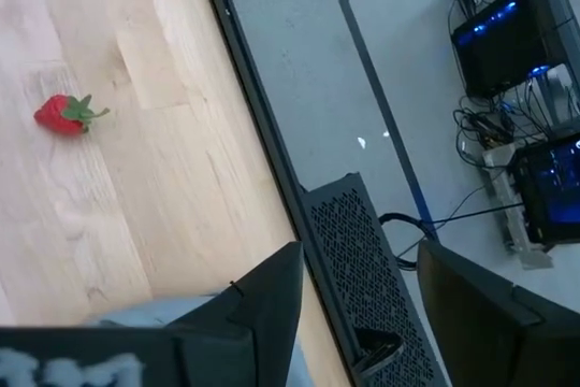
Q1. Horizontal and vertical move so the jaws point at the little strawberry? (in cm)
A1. left 22.7 cm; up 1.7 cm

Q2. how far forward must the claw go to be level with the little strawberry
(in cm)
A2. 19.5 cm

